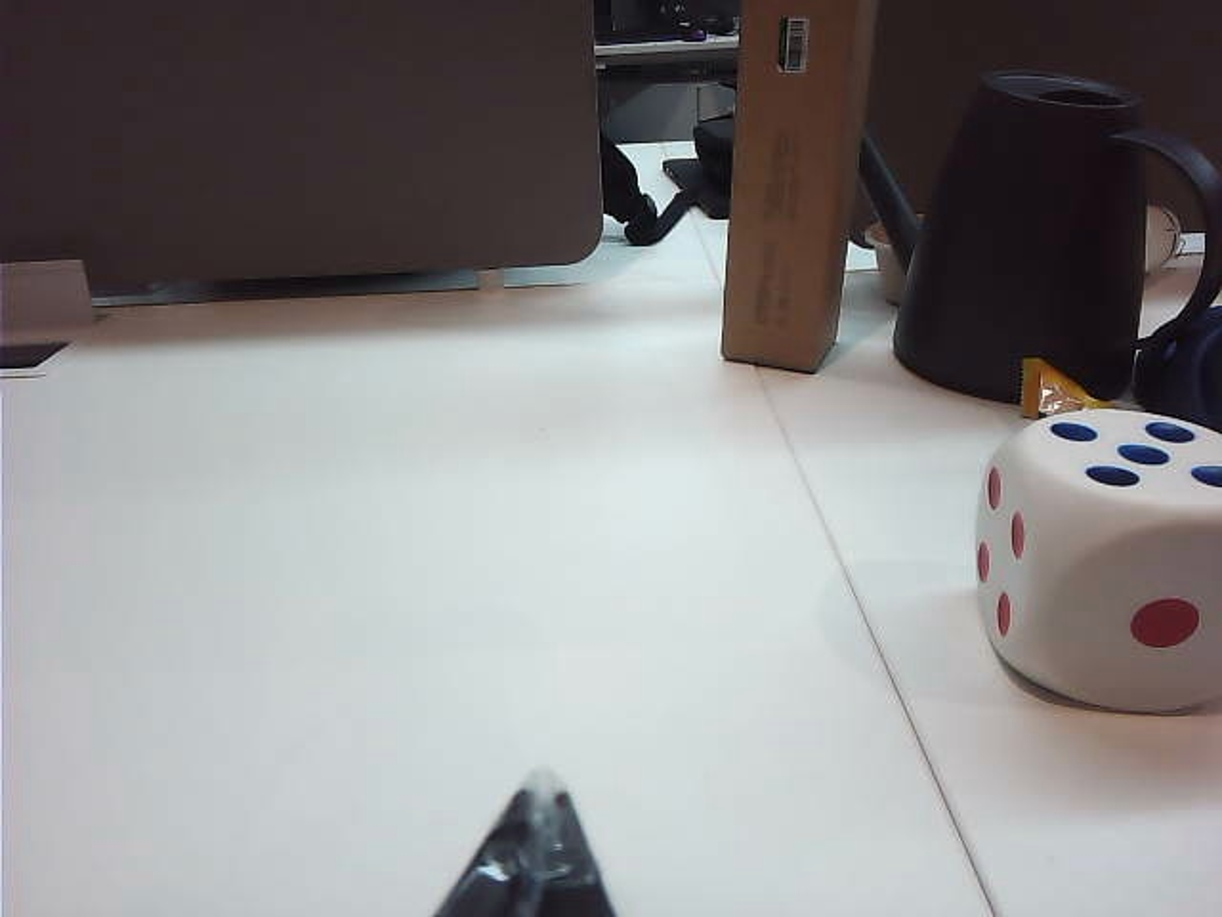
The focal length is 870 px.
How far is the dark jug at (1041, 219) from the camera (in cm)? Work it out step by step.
Actual size: about 17.6 cm
Opposite edges: (1041, 73), (1041, 356)
Apparent size = 356 - 73 = 283 px
Distance = focal length * actual size / apparent size = 870 * 17.6 / 283 = 54.1 cm
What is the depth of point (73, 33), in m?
0.65
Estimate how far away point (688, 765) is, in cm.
29.3
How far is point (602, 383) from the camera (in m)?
0.59
